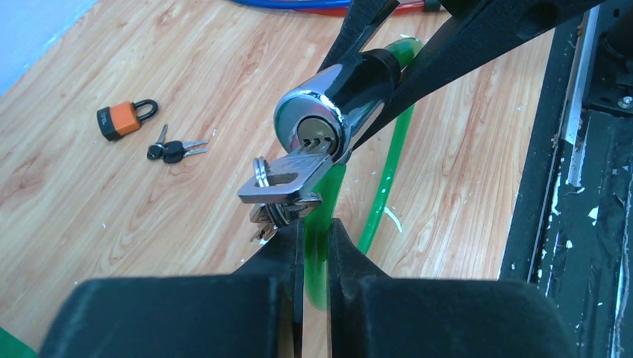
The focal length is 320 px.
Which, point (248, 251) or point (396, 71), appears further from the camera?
point (248, 251)

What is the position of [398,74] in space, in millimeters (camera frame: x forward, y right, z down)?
(111, 27, -37)

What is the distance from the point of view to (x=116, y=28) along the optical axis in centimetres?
51.4

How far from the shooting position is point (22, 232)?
375 mm

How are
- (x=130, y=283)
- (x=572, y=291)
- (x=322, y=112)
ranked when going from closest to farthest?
1. (x=130, y=283)
2. (x=322, y=112)
3. (x=572, y=291)

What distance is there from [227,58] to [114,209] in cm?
24.9

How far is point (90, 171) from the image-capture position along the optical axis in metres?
0.401

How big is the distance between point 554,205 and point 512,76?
0.169 m

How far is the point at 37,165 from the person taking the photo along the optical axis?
41.4cm

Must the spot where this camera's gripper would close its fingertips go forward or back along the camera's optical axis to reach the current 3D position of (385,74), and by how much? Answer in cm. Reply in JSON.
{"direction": "back", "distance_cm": 4.7}

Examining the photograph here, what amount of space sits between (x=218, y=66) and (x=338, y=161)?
42.5 centimetres

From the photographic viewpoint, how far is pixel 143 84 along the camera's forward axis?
454mm

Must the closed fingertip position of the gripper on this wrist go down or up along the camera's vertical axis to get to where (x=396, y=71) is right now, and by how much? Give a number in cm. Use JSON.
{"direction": "up", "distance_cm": 5.6}

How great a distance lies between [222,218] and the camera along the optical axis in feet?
1.167

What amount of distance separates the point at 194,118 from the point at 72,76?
0.229 m

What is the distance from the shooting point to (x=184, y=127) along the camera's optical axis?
41.4 centimetres

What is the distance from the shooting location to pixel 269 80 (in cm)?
43.2

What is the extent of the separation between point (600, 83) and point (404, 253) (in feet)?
1.012

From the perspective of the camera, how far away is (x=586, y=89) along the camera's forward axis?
37.1cm

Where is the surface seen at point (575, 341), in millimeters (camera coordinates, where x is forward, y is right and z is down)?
(271, 216, 135)

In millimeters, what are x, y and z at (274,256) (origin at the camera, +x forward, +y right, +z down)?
(95, -14, 22)

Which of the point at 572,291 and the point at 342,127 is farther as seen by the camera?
the point at 572,291

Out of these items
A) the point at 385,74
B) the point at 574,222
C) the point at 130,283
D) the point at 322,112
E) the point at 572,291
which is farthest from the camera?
the point at 574,222

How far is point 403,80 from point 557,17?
0.044 metres

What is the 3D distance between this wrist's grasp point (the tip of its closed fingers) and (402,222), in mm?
202

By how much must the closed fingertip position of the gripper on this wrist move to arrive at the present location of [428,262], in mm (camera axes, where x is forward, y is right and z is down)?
(163, 103, 60)

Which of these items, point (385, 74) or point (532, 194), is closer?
point (385, 74)
